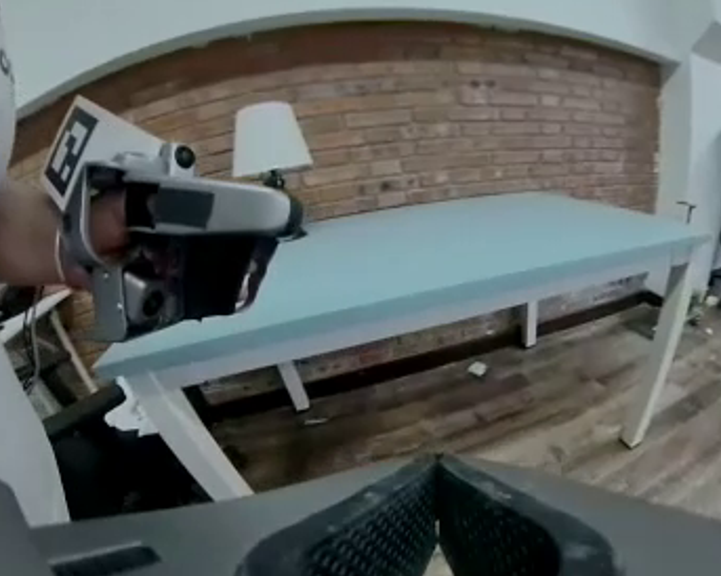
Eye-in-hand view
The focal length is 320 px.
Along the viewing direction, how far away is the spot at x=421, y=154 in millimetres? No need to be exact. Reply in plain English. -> About 1116 millimeters from the camera.
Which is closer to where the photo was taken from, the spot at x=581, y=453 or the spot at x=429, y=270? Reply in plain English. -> The spot at x=429, y=270, it seems.
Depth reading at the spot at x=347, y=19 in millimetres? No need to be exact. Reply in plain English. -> That's 902 millimeters.
